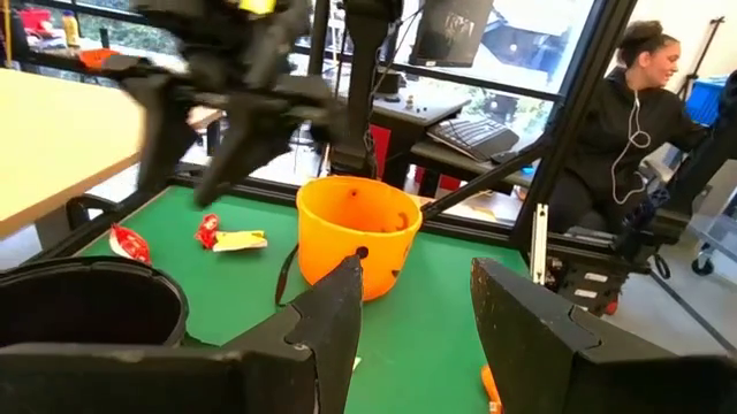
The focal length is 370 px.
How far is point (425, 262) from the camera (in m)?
0.664
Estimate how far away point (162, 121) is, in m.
0.260
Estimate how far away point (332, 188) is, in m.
0.597
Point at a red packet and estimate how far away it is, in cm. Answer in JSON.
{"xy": [129, 245], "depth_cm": 53.4}
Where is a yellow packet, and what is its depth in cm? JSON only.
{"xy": [234, 240], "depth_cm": 58.8}
